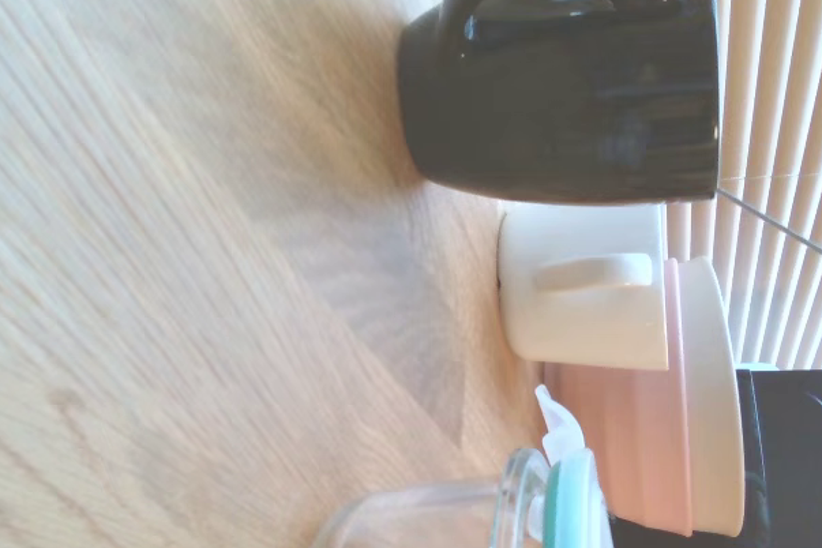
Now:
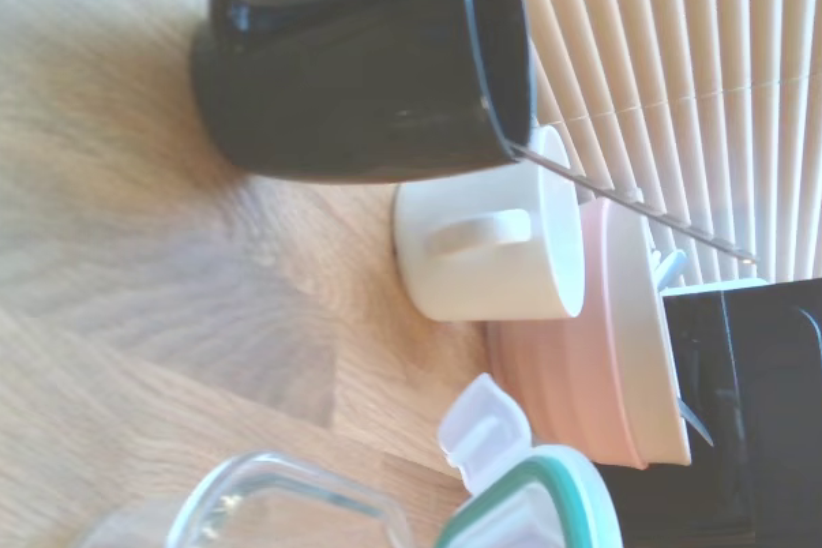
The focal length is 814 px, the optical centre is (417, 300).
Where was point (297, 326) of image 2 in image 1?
[445, 339]
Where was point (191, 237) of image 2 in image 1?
[391, 232]
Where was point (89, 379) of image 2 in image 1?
[335, 353]
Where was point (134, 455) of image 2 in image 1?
[357, 439]
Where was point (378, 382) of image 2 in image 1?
[487, 410]
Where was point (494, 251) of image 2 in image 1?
[611, 293]
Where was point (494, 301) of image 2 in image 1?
[594, 340]
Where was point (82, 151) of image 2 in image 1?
[338, 129]
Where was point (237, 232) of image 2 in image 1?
[415, 236]
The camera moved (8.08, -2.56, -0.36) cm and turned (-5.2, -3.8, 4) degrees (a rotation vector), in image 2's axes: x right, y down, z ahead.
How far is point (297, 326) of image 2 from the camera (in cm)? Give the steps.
Match in image 1: (445, 339)
Lens distortion: small
Without the rotation = (445, 339) rotated by (5.2, 3.8, -4) degrees = (499, 261)
Shift in x = 499 - 297 = 202 px
Pixels from centre = 499 - 417 = 82 px
Depth = (focal length · move right - pixels from centre · move ahead) / shift = (814 · 8.08 - 82 · (-0.36)) / 202 = (6577.12 - (-29.52)) / 202 = 6606.64 / 202 = 32.7 cm
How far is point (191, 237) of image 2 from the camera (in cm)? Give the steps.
Match in image 1: (391, 232)
Lens distortion: small
Without the rotation = (391, 232) rotated by (5.2, 3.8, -4) degrees = (438, 157)
Shift in x = 438 - 191 = 247 px
Pixels from centre = 438 - 417 = 21 px
Depth = (focal length · move right - pixels from centre · move ahead) / shift = (814 · 8.08 - 21 · (-0.36)) / 247 = (6577.12 - (-7.56)) / 247 = 6584.68 / 247 = 26.7 cm
